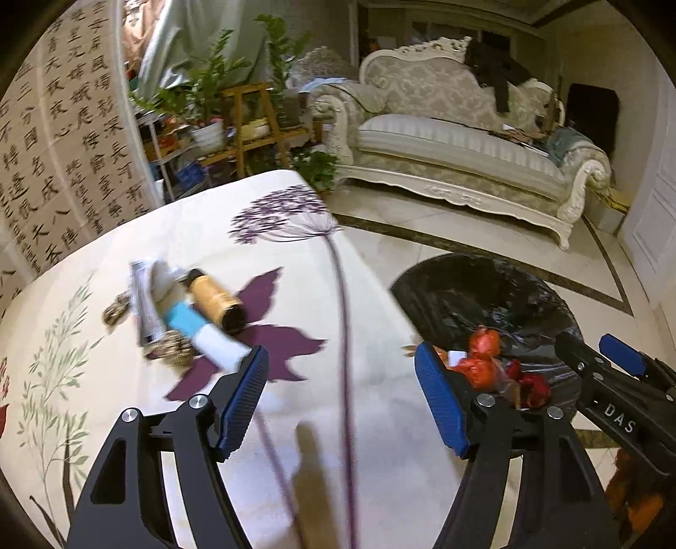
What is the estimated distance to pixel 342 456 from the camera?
4.35 inches

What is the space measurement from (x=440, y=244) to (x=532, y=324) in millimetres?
985

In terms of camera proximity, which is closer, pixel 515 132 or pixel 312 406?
pixel 312 406

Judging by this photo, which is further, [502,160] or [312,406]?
[502,160]

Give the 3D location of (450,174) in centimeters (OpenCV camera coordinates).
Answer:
(60.8, -60.8, 126.2)

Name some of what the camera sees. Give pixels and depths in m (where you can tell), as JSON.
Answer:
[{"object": "flowered tablecloth", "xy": [296, 237], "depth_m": 0.236}, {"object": "calligraphy screen", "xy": [55, 161]}, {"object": "silvery wrapper", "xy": [144, 300], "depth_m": 0.156}]

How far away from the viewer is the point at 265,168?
3.969ft

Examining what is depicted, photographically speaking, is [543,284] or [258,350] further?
[543,284]

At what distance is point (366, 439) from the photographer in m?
0.116

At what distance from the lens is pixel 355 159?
1436mm

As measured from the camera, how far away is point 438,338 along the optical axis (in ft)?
1.020

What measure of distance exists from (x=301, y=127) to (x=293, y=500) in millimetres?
1356

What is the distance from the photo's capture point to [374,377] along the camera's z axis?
0.460 ft

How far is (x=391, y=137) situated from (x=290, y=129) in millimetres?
542

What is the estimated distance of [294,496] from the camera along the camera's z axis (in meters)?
0.096

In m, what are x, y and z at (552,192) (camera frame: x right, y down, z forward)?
(1.160, -0.503, 1.005)

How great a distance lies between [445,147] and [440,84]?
0.767m

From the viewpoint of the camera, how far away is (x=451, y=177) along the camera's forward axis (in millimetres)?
1269
